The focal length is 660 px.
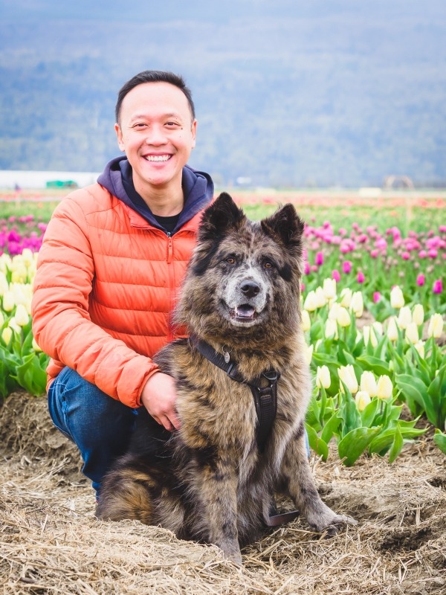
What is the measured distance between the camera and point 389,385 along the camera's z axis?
11.6 ft

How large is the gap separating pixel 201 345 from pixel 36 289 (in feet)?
2.79

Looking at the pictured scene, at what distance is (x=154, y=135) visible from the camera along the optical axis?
122 inches

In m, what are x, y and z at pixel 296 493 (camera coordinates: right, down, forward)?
(0.33, 0.88, 2.94)

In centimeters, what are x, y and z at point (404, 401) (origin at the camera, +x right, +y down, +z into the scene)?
(122, 70, 440)

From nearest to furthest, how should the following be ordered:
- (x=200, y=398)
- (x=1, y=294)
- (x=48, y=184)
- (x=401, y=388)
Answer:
(x=200, y=398) < (x=401, y=388) < (x=1, y=294) < (x=48, y=184)

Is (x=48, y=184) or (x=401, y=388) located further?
(x=48, y=184)

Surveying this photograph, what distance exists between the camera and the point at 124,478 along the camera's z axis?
2871 millimetres

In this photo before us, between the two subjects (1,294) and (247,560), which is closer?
(247,560)

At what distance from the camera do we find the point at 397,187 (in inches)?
580

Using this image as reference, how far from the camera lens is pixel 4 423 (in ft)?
14.9

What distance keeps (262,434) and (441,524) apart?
31.7 inches

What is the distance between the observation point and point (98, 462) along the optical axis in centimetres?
328

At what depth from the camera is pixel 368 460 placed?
12.0ft

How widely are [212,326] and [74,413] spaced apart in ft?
2.82

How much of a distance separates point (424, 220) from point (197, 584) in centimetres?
891

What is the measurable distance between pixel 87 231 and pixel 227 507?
4.61 feet

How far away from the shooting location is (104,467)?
10.8 ft

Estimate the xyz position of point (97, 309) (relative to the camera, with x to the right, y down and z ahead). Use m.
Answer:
(-0.62, 0.06, 3.21)

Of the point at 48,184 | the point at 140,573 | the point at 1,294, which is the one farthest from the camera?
the point at 48,184

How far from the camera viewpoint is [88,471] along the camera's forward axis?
3.32 metres

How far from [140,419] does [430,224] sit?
7.75 metres

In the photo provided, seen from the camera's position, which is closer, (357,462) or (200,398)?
(200,398)
